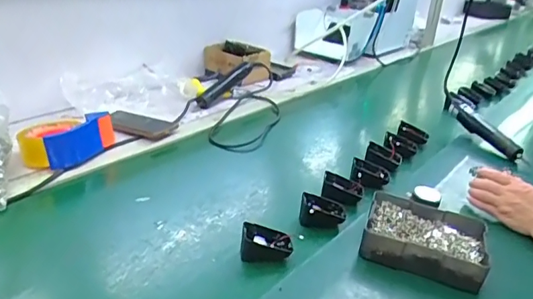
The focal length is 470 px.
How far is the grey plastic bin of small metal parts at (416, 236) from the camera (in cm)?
64.8
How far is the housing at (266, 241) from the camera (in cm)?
61.8
